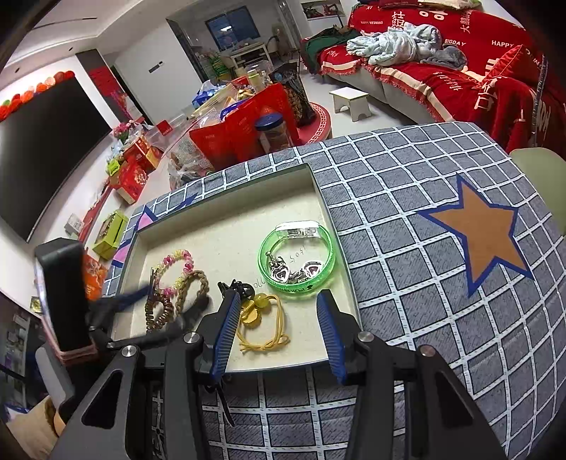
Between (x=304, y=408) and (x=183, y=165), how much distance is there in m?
0.815

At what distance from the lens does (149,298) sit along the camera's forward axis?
231mm

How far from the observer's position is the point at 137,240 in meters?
0.301

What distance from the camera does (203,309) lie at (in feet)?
0.701

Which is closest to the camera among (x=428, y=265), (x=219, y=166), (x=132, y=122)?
(x=428, y=265)

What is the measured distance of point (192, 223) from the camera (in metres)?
0.292

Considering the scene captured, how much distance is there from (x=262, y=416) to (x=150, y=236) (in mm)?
294

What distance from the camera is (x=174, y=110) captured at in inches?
139.79

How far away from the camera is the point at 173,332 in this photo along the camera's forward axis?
14.5 cm

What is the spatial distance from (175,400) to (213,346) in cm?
2.8

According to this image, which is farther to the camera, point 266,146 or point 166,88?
point 166,88

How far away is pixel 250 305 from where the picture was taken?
0.189 meters

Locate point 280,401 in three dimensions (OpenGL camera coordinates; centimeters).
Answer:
(0.3, -12.9, -14.3)

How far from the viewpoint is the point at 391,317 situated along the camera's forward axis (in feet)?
0.502

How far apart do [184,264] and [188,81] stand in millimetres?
4700

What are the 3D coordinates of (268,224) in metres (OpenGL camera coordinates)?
(-0.010, 0.021, -0.252)

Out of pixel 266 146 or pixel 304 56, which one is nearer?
pixel 266 146

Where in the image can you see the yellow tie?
(263, 331)
